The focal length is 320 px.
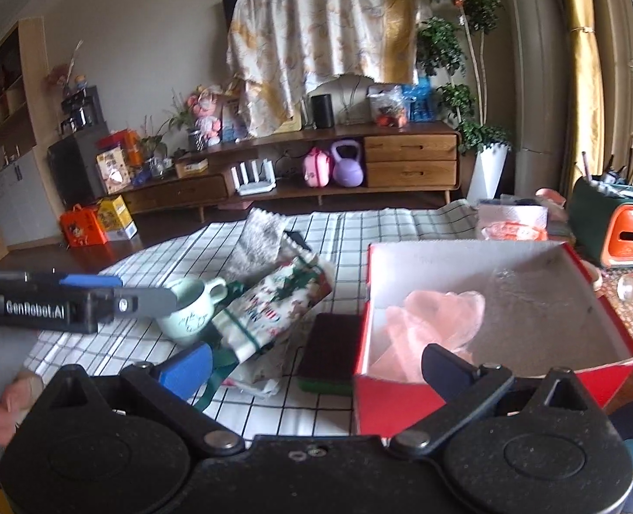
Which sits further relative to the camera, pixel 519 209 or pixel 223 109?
pixel 223 109

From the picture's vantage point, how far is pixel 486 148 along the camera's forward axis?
1.490 m

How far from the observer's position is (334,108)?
188.1cm

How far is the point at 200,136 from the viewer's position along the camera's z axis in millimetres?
1883

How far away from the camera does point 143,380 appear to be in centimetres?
7.5

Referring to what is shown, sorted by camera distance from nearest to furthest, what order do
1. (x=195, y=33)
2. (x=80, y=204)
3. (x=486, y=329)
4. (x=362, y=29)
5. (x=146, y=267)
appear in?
(x=486, y=329) < (x=146, y=267) < (x=362, y=29) < (x=195, y=33) < (x=80, y=204)

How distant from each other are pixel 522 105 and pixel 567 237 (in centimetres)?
134.3

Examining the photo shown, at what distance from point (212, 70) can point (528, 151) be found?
1.982 metres

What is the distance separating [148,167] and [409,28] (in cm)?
198.2

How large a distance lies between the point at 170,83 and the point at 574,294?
2428mm

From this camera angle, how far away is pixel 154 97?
1950mm

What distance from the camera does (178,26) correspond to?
5.409 feet

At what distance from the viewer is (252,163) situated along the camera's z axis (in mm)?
1960

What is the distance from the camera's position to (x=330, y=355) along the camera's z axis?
357mm

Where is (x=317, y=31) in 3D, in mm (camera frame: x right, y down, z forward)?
(3, -1285, 1524)

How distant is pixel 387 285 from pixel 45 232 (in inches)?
135.26

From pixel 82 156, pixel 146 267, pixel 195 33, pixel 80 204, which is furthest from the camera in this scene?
pixel 80 204

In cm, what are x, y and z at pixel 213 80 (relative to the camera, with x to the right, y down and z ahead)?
(-67.6, -116.5, 183.6)

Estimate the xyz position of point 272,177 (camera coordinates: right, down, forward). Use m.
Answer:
(-0.268, -0.486, 1.939)

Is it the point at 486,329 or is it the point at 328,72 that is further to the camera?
the point at 328,72

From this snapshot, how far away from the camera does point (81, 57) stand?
1770 mm

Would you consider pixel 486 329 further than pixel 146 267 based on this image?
No

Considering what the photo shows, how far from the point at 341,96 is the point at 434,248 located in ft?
5.738
